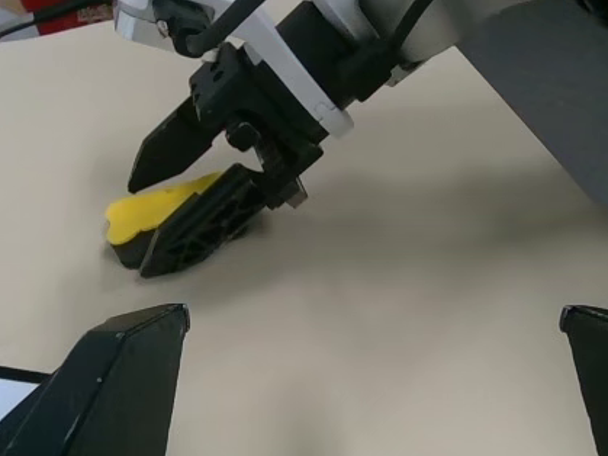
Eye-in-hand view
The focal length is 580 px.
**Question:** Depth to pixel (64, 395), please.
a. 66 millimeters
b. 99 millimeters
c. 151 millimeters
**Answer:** a

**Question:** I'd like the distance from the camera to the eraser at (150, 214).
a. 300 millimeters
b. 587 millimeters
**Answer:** a

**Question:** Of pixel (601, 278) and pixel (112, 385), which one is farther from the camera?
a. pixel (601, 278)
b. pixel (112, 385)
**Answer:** a

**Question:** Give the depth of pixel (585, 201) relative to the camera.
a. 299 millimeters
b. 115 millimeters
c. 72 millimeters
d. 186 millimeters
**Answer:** a

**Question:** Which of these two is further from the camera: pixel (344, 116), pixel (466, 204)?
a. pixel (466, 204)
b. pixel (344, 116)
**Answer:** a

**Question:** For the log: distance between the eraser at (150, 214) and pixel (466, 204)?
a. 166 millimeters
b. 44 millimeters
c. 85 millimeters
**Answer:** a

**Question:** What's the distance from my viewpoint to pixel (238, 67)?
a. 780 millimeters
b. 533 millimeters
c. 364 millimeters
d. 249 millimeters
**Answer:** d

